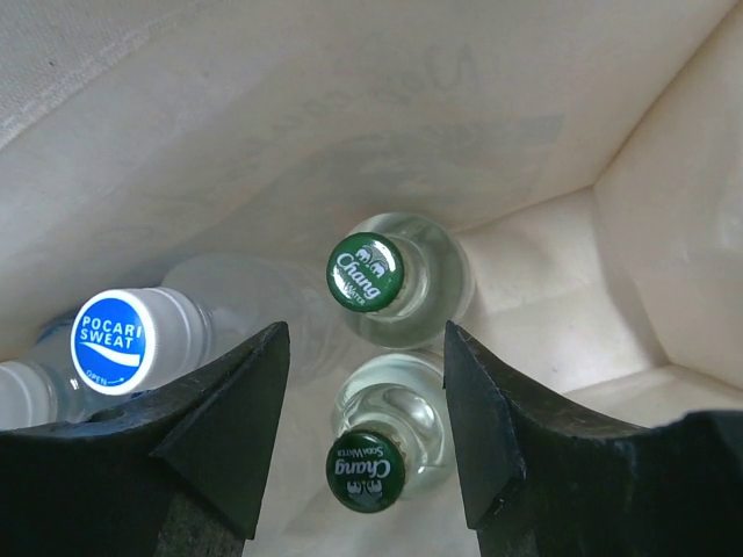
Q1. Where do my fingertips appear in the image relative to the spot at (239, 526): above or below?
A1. Above

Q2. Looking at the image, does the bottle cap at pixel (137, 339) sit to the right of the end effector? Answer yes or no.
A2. No

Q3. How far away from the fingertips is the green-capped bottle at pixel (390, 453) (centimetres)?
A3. 4.0

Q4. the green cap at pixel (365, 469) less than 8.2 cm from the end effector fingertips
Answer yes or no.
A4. Yes

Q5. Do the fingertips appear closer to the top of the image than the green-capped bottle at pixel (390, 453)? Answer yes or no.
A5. Yes

